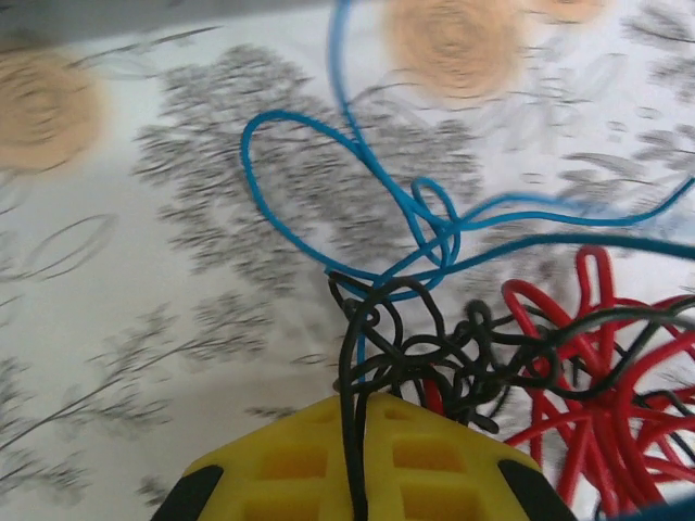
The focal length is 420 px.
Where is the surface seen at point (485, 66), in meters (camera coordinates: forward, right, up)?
(0.117, 0.038, 0.054)

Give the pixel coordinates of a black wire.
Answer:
[353,456]

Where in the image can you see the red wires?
[592, 350]

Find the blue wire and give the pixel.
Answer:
[440, 228]

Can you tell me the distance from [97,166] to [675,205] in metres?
0.166

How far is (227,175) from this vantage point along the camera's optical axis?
101mm

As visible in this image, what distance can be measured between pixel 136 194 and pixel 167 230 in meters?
0.010

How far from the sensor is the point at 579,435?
116 mm

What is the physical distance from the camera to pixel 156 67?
96 mm

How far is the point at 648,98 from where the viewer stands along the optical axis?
5.16 inches

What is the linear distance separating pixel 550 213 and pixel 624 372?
0.158ft

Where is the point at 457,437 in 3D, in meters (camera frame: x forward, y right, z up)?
(0.071, 0.018, -0.030)

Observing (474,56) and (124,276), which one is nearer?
(124,276)

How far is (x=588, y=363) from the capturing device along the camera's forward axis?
11.5 cm

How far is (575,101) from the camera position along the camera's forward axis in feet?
0.408

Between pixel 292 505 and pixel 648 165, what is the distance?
0.461 ft

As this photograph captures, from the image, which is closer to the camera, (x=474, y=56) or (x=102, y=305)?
(x=102, y=305)

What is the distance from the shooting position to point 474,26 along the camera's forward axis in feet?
0.380

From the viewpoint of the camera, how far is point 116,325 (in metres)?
0.095
